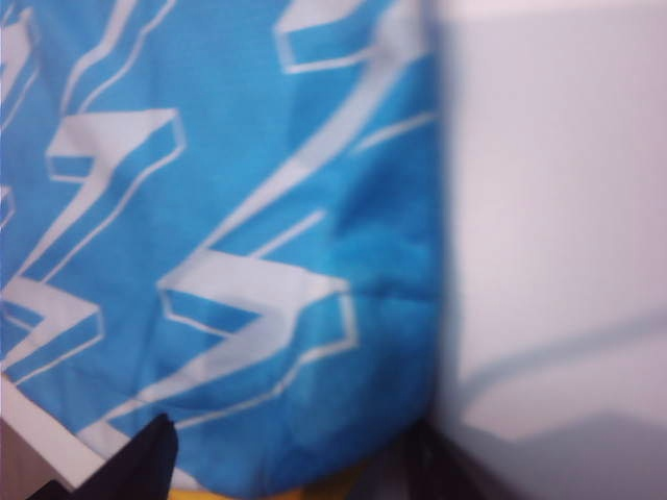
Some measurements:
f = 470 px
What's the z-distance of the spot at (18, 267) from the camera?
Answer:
23.1 centimeters
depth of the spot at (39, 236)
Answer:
21.3 centimeters
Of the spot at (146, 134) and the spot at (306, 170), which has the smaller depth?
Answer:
the spot at (306, 170)
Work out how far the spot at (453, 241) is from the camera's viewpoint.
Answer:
10.1 centimeters
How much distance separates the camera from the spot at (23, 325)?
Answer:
23.4 centimeters
